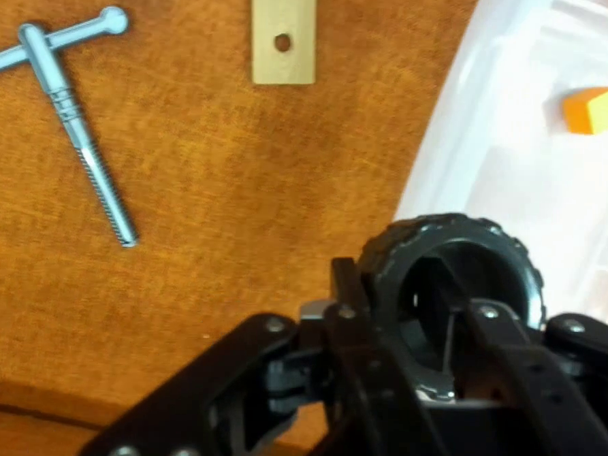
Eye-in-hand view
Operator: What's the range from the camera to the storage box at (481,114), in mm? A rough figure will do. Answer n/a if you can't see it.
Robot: Looks like 353 mm.
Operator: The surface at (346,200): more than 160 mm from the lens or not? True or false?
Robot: True
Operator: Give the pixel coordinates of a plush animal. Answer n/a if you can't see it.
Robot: n/a
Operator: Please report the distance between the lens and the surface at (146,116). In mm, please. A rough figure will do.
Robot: The depth is 320 mm.
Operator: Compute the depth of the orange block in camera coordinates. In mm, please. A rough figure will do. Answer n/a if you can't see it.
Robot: It's about 330 mm away.
